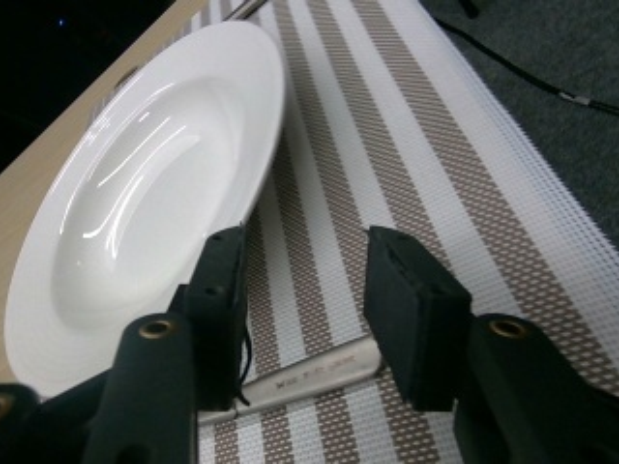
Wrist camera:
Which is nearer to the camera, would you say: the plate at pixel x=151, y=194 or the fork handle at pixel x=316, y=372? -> fork handle
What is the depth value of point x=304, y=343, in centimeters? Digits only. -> 15.3
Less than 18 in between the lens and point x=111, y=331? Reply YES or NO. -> YES
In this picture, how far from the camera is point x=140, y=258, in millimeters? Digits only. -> 236
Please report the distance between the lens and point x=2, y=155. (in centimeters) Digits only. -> 143.1
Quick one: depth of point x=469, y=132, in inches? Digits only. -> 6.1
